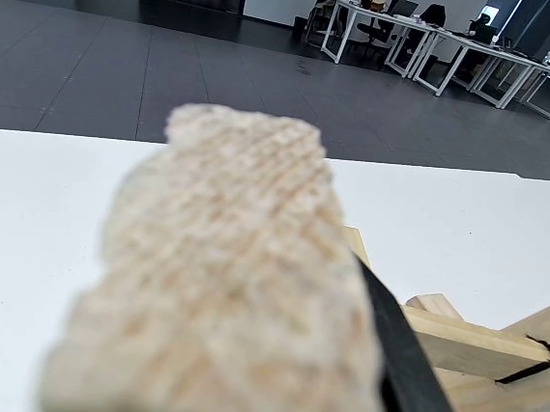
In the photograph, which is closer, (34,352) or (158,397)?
(158,397)

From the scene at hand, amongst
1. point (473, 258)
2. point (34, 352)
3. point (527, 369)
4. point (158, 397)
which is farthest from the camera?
point (473, 258)

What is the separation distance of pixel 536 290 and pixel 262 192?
1.487 feet

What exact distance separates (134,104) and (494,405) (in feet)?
6.604

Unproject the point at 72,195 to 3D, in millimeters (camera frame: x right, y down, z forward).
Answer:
(-193, -10, 275)

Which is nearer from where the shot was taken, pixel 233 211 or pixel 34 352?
pixel 233 211

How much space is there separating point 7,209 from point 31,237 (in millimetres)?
40

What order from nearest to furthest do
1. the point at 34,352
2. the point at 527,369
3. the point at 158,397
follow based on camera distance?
the point at 158,397, the point at 527,369, the point at 34,352

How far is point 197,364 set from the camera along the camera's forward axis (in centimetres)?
5.1

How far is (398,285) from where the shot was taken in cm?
31.2

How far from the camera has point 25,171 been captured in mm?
279

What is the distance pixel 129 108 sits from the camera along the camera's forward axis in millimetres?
1720

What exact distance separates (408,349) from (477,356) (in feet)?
0.257

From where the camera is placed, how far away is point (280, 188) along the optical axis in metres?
0.068

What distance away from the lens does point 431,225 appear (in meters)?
0.400

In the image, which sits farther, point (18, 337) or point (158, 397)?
point (18, 337)

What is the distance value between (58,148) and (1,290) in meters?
0.170

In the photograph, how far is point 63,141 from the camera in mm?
320

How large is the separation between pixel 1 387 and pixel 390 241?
36.2 centimetres

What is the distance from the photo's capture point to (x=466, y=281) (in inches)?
13.54

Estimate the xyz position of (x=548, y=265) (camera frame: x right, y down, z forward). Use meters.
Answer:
(0.374, 0.082, 0.408)

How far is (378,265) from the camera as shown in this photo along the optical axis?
32.4cm

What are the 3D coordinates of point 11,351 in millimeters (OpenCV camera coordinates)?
(-166, 92, 178)
